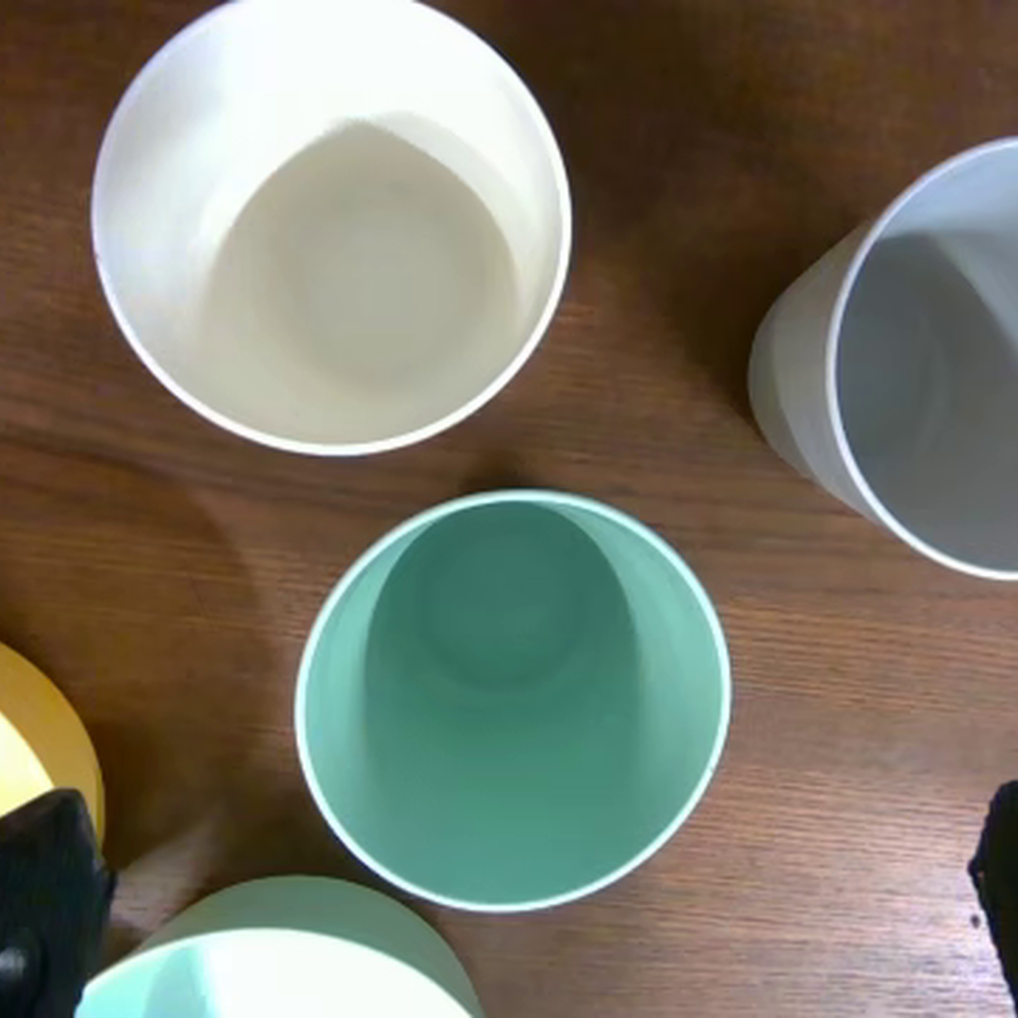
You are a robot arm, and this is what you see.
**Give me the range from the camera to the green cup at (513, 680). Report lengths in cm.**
24.6 centimeters

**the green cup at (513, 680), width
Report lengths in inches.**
3.0 inches

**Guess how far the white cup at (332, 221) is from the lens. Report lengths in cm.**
22.7 centimeters

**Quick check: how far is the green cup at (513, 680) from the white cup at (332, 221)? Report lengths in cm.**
12.6 centimeters

